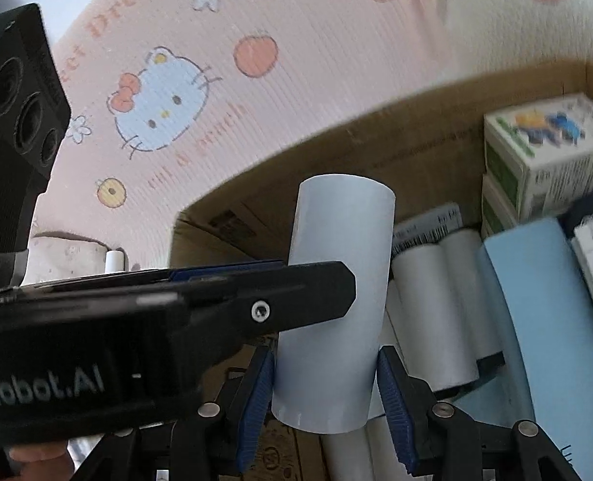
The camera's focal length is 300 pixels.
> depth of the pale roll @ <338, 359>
Approximately 0.101 m.
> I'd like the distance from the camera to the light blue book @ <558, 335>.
Approximately 0.091 m.
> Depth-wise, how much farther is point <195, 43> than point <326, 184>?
Approximately 0.215 m.
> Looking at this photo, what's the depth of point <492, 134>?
Approximately 0.123 m.
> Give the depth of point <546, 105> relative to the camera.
Approximately 0.107 m.
